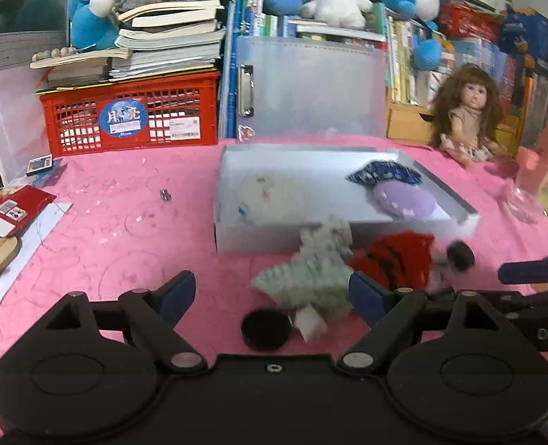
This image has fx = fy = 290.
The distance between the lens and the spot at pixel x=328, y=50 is 50.9 cm.
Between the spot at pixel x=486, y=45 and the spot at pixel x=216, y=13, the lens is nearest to the spot at pixel x=216, y=13.
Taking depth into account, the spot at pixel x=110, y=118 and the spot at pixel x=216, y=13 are 28.9 cm apart.
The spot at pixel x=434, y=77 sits 56.6 cm from the camera.
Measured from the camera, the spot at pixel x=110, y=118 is 49.0 cm away.
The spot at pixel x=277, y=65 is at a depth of 50.4 cm.
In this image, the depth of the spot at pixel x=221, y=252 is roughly 26.8 cm.
